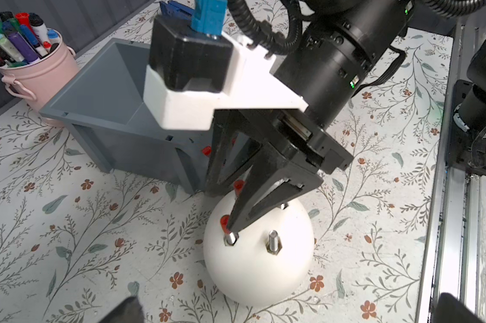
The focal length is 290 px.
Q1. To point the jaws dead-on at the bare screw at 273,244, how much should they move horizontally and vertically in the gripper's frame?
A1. The alignment correction needed for the bare screw at 273,244 in the tool frame is 0.9 centimeters left and 10.0 centimeters down.

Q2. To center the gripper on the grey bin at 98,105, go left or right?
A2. To grasp the grey bin at 98,105, the jaws have to slide left.

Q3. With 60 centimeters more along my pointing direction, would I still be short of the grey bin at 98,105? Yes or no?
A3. no

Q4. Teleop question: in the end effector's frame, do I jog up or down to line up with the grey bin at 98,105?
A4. In gripper coordinates, the vertical direction toward the grey bin at 98,105 is down.

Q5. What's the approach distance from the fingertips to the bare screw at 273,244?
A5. The approach-axis offset between the TCP and the bare screw at 273,244 is 12.9 centimeters.

